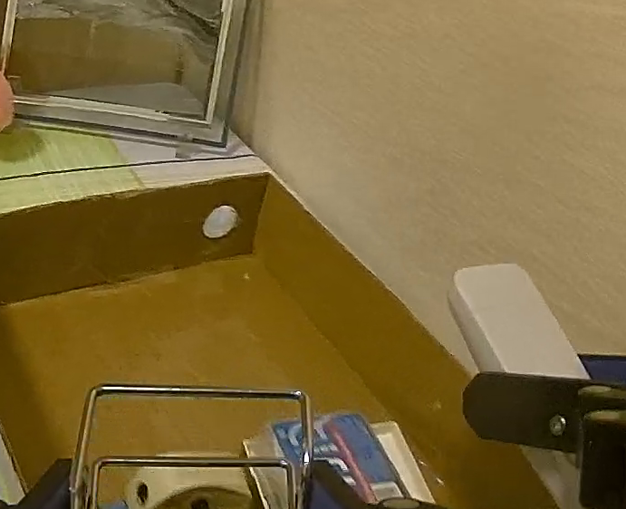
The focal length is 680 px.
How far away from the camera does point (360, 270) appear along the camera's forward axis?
1.235ft

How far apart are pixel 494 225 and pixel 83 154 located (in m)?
0.32

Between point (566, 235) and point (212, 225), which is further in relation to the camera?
point (212, 225)

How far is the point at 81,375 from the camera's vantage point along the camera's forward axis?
0.34 m

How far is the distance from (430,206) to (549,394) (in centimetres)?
29.4

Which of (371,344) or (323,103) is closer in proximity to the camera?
(371,344)

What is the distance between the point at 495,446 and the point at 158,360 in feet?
0.61

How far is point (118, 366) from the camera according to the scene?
1.152ft

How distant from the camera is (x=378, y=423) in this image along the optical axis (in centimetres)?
36.7

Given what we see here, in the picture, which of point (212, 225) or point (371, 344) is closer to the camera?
point (371, 344)

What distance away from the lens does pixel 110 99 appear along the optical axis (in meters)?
0.54

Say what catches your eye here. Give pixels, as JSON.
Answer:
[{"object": "blue-and-white packet", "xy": [340, 448]}]

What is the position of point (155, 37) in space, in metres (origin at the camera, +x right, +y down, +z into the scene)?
(-0.124, -0.181, 0.528)

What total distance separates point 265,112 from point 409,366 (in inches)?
11.91

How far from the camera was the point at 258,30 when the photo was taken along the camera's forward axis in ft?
1.86

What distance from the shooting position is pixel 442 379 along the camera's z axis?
33.7cm

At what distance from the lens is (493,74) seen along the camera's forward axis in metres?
0.39

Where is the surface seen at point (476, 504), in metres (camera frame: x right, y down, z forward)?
(0.088, 0.125, 0.325)
